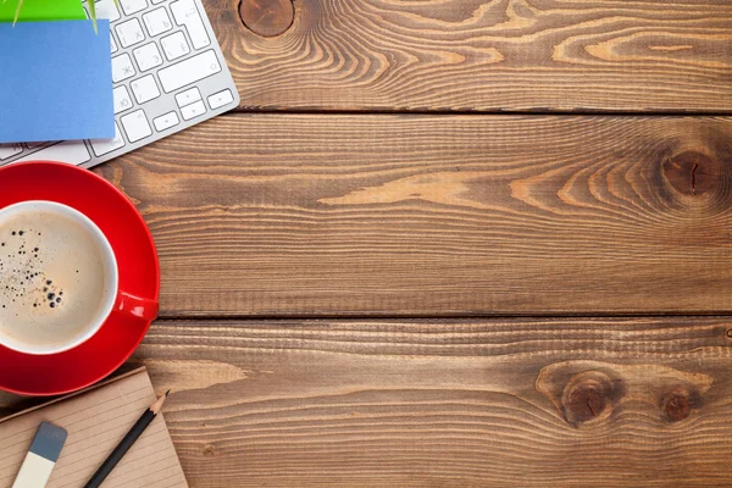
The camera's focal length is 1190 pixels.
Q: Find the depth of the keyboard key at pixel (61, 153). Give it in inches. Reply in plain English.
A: Somewhere near 29.3 inches.
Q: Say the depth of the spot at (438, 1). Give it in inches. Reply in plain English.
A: 30.6 inches.
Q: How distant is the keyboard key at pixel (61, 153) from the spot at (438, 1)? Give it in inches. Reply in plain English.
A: Approximately 10.2 inches.
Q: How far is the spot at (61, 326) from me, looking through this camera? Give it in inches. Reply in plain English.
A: Roughly 28.1 inches from the viewpoint.
